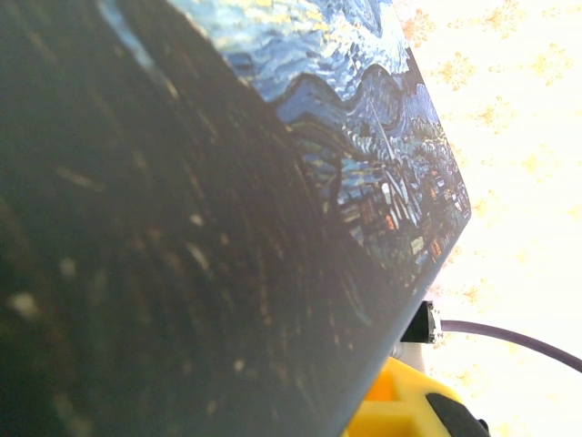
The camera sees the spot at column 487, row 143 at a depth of 55.1cm.
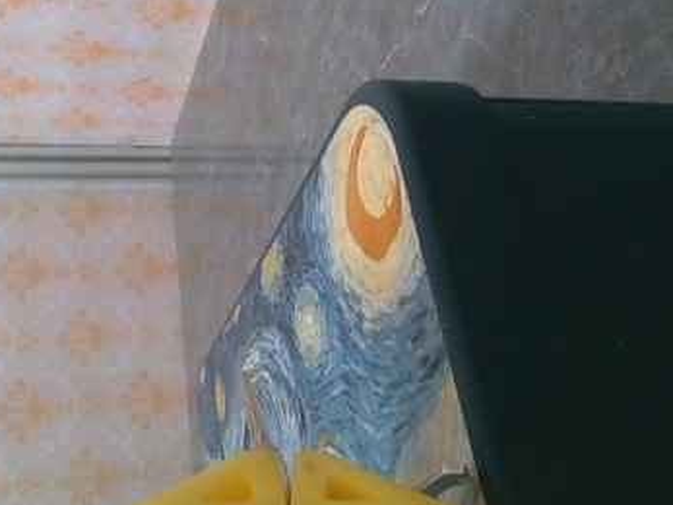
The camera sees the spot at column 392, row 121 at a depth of 9.9cm.
